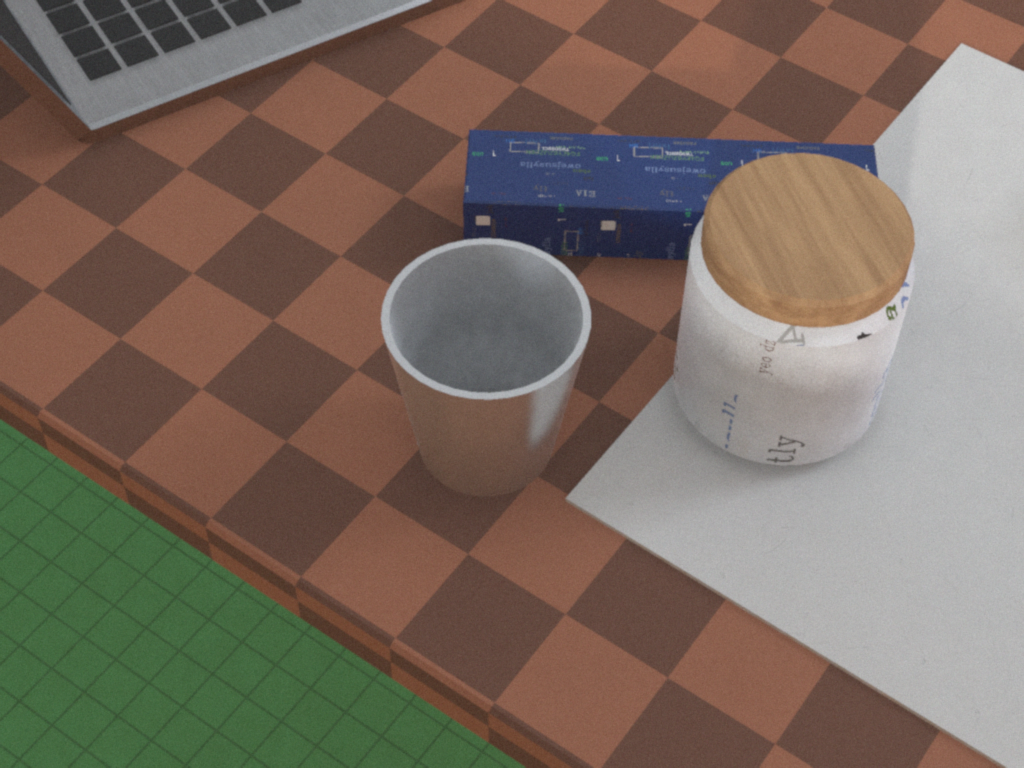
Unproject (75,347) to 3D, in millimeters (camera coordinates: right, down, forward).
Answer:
(-184, -15, 733)

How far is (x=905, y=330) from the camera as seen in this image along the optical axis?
0.742 meters

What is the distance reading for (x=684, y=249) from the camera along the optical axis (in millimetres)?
758

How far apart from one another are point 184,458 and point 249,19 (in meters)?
0.252

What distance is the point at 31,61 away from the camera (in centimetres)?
77.2

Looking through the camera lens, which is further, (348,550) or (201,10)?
(201,10)

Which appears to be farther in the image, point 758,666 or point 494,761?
point 494,761

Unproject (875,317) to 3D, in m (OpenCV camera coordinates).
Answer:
(0.133, -0.024, 0.636)

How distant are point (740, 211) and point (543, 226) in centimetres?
12.7

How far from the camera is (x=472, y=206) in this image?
2.436 feet

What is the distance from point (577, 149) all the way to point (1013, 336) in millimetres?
203

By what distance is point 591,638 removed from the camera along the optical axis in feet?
2.134

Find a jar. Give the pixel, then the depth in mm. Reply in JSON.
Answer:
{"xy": [792, 307], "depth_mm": 621}

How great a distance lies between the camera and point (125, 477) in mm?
698

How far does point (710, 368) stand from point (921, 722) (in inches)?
5.98

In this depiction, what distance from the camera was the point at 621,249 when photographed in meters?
0.760

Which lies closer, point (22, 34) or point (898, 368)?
point (898, 368)

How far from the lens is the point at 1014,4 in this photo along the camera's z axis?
0.876 meters
